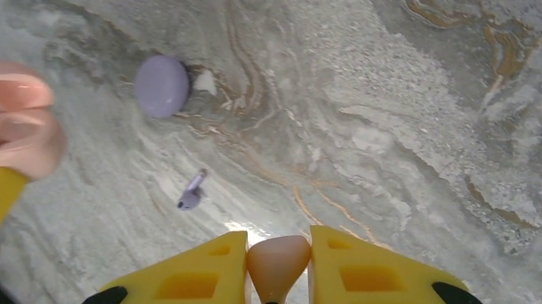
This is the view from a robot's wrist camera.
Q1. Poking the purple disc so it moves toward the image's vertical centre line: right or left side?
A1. Left.

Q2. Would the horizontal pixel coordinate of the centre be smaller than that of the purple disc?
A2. No.

